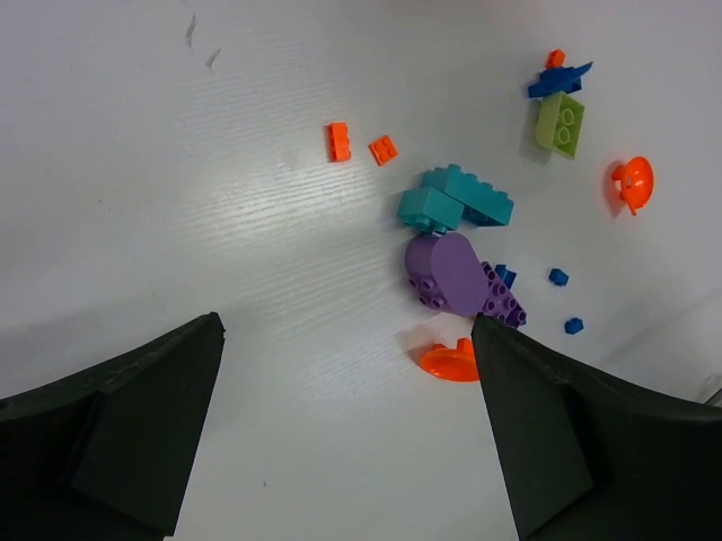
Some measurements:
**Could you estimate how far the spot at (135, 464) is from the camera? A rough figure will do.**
It's about 95 mm away.

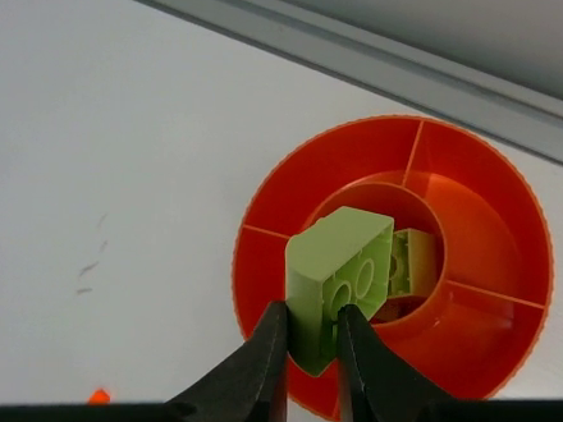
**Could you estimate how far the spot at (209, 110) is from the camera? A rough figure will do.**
It's about 402 mm away.

